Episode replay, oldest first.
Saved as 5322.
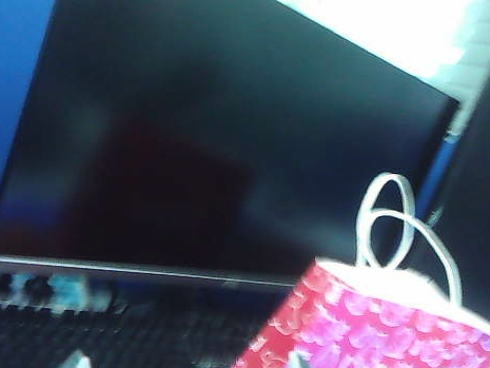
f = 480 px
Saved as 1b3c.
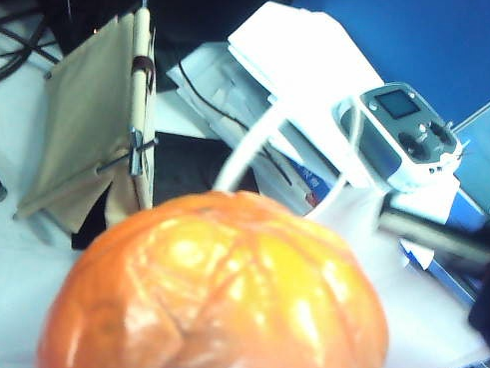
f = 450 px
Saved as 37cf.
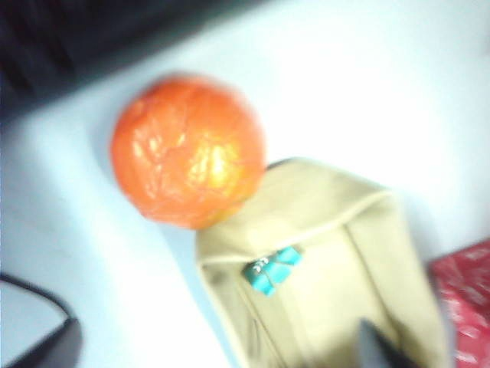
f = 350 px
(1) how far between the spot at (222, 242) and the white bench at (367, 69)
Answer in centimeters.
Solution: 14
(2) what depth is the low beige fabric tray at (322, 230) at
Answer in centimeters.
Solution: 19
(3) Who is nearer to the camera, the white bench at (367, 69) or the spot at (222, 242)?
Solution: spot at (222, 242)
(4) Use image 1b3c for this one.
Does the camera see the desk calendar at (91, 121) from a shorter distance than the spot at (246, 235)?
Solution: No
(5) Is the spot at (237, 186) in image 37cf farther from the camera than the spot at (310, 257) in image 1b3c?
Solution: Yes
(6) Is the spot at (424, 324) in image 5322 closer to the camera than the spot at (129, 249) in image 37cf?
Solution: No
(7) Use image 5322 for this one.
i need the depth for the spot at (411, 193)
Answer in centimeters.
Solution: 79
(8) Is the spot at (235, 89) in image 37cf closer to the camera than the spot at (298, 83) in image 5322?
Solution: Yes
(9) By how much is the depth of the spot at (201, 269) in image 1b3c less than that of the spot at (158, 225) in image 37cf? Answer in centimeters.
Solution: 13
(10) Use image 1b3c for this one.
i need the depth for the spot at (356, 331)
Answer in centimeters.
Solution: 8
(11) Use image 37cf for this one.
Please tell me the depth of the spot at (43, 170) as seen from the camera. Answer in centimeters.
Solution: 20
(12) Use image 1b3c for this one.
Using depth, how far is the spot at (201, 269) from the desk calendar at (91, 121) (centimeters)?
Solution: 38
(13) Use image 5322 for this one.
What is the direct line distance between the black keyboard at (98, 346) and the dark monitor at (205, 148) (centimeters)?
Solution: 26
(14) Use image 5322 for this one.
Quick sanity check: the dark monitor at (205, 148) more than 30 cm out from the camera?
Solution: Yes
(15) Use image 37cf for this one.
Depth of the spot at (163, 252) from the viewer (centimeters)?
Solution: 21
